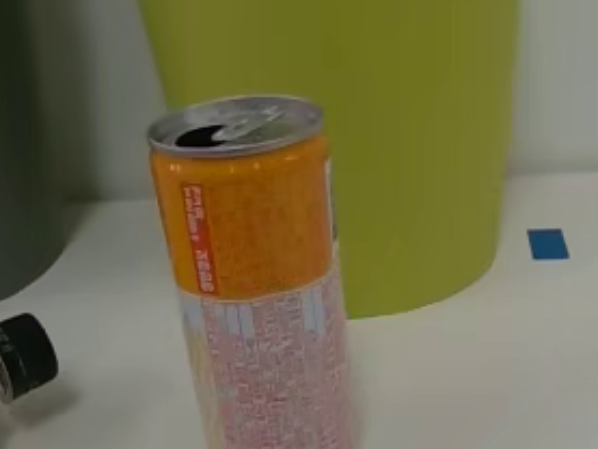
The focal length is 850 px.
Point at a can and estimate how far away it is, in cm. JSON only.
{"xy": [247, 212], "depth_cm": 23.0}
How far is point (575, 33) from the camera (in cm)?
51.2
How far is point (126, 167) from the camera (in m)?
0.569
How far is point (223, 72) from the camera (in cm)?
35.2
